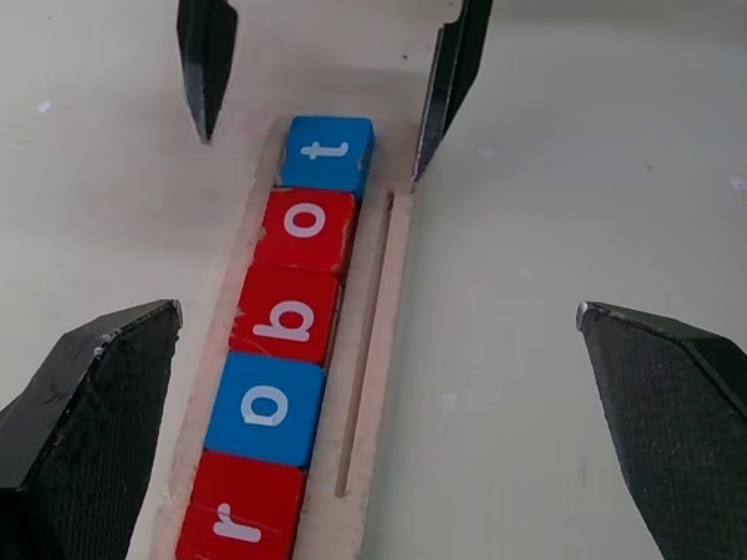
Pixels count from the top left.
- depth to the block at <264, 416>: 17.3 centimetres
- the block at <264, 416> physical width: 3.2 centimetres
